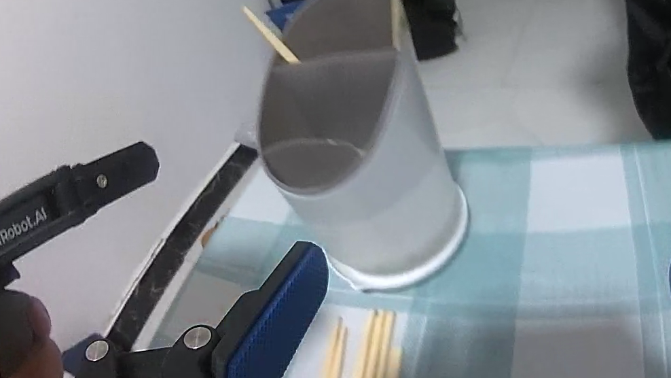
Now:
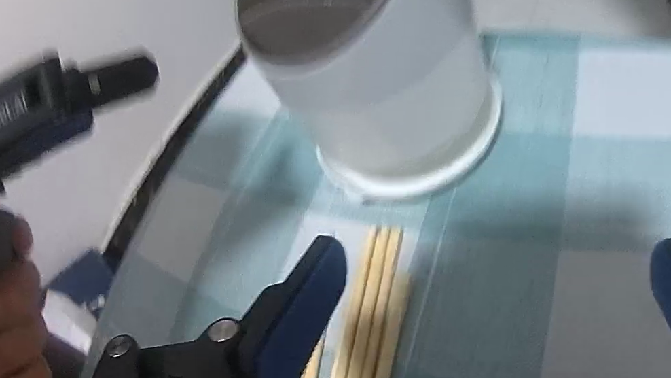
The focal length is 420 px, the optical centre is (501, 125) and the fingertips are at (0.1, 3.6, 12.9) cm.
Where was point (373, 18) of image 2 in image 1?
[365, 160]
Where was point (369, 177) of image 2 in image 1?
[366, 273]
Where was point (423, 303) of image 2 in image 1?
[413, 367]
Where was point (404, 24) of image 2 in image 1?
[387, 162]
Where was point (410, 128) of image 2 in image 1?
[396, 234]
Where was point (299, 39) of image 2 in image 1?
[308, 173]
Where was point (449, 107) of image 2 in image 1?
[425, 217]
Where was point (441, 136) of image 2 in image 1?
[421, 239]
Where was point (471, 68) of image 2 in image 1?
[442, 185]
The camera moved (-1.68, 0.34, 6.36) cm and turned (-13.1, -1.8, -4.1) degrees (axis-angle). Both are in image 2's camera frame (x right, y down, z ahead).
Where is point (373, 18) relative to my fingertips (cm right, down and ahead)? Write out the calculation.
In image 1: (365, 160)
Lens distortion: too large to triangulate
Depth ≈ 14.0 cm
Right of the camera ≈ -4.5 cm
Down from the camera ≈ -3.8 cm
Offset = (right, down, depth) - fingertips = (-4.5, -3.8, 14.0) - (0.1, 3.6, 12.9) = (-4.6, -7.4, 1.1) cm
If I closed now, would that point be between the fingertips? no
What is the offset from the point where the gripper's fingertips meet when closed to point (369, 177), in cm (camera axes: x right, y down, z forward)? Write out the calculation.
In image 1: (366, 273)
Lens distortion: too large to triangulate
Depth ≈ 21.3 cm
Right of the camera ≈ -7.0 cm
Down from the camera ≈ 2.7 cm
Offset = (right, down, depth) - fingertips = (-7.0, 2.7, 21.3) - (0.1, 3.6, 12.9) = (-7.1, -0.9, 8.4) cm
If I closed now, would that point be between the fingertips? no
